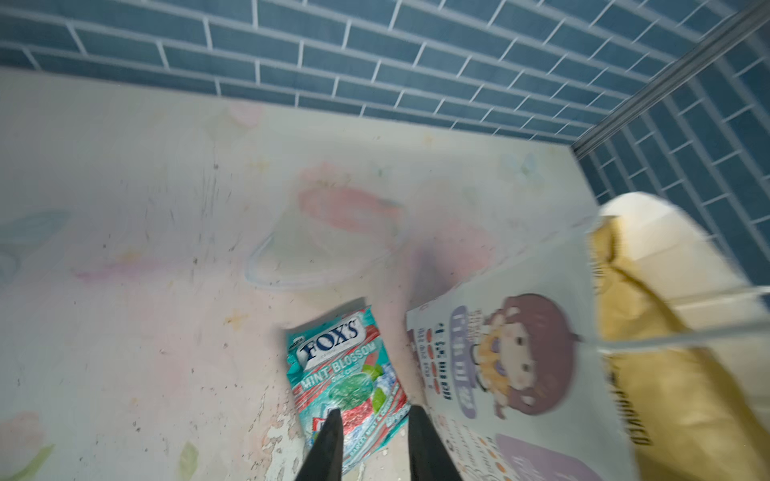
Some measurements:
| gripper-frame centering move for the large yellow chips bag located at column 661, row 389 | right by 21.3 cm and down by 7.8 cm |
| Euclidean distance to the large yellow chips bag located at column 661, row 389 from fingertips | 23.9 cm |
